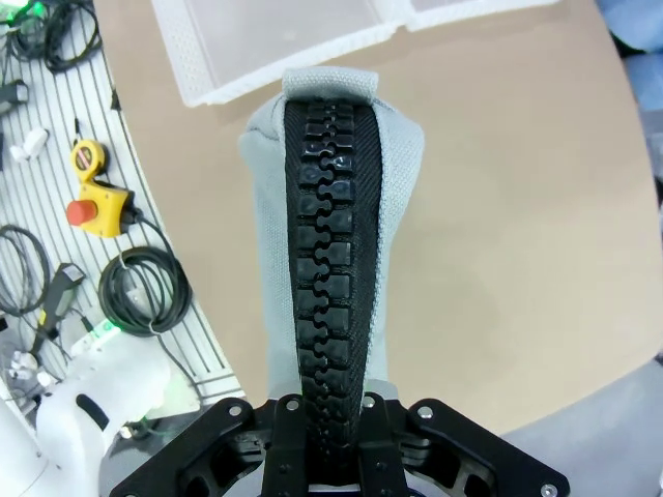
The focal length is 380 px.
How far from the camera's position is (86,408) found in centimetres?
39.0

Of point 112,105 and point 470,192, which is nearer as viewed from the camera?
point 470,192

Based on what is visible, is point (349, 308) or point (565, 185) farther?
point (565, 185)

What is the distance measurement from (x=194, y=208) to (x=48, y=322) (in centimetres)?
46.5

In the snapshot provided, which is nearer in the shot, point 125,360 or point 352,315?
point 352,315

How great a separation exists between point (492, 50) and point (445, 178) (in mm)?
155

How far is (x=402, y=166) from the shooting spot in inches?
4.26

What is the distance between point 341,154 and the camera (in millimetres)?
90

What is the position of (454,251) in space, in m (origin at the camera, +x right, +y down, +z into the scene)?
(0.132, -0.005, 0.392)

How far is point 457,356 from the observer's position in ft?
1.38

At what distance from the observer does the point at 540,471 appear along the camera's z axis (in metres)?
0.07

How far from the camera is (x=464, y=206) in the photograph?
0.38m

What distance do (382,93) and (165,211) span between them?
0.27 m

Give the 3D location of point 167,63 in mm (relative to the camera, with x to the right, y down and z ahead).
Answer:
(-188, -219, 363)

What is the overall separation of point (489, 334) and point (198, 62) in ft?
1.46

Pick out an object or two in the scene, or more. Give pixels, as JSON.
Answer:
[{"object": "pouch", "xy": [401, 205]}]

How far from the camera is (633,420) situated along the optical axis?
140.6 centimetres

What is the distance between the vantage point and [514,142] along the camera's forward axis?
1.178ft
